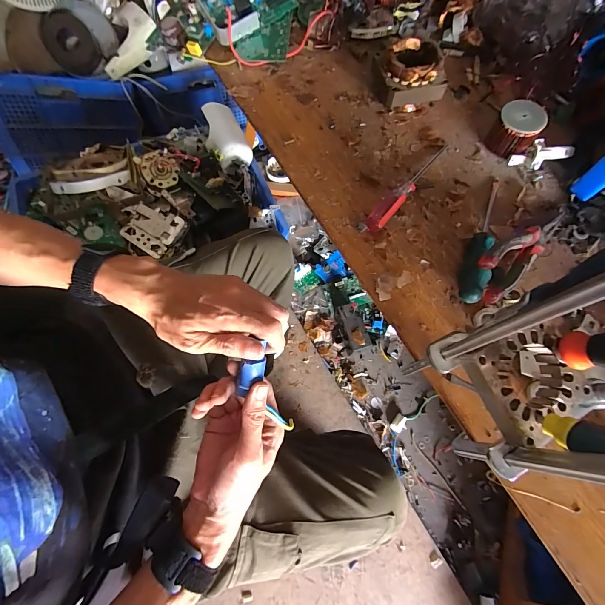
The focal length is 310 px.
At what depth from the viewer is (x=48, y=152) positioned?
42.58 inches

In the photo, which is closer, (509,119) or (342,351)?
(509,119)

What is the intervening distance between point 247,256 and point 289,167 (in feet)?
0.634

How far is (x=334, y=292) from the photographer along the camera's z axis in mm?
1104

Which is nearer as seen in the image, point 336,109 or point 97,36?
point 336,109

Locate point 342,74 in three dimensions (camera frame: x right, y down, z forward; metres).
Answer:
(0.061, -0.346, 0.472)

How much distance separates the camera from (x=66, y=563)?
26.4 centimetres

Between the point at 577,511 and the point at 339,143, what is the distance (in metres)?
0.464

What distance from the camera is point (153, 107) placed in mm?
1076

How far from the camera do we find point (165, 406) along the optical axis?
40.1cm

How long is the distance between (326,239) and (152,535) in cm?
106.3

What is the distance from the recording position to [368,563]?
0.833 meters

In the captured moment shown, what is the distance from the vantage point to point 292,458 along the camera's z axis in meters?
0.434

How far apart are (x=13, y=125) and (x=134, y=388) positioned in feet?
3.766

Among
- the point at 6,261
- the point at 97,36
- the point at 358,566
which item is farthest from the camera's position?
the point at 97,36

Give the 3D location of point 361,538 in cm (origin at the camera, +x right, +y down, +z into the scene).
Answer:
(7.8, 30.9, 40.7)

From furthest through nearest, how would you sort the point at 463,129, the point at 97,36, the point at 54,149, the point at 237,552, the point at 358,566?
1. the point at 54,149
2. the point at 97,36
3. the point at 358,566
4. the point at 463,129
5. the point at 237,552

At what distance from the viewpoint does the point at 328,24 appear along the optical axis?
1.580ft

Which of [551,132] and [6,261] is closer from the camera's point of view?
[6,261]

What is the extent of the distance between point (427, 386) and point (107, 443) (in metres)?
0.925

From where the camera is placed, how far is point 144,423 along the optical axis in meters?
0.377

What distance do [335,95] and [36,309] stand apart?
532 mm

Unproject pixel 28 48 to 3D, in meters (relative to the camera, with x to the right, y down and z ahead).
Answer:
(-0.802, -0.744, 0.912)
